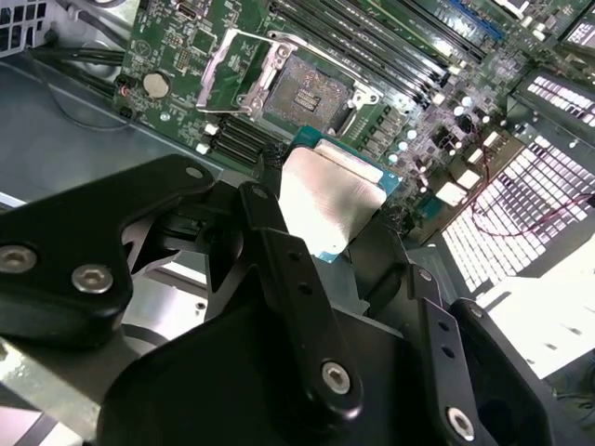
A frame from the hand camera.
Q1. Who is nearer to the camera, point column 554, row 426 or point column 113, row 72?
A1. Point column 554, row 426

Q2. Estimate how far point column 216, row 32 lies from point column 113, row 72 in the physical scene. No need to be exact.
A2. About 0.10m

Q3. Point column 399, row 133 vs point column 216, row 32: is the first one nearer the camera? Reply YES or NO.
A3. NO

Q4. please estimate depth for point column 116, row 364
No need to be exact.
A4. About 0.06m

Q5. distance camera point column 469, row 130
No need to be exact.
A5. About 0.31m

Q6. Are the camera and point column 416, row 30 separated by more than 0.4m? Reply YES or NO.
A6. NO

Q7. How far apart, point to point, are point column 399, row 133 and point column 416, row 30? No need to be exact.
A7. About 0.08m

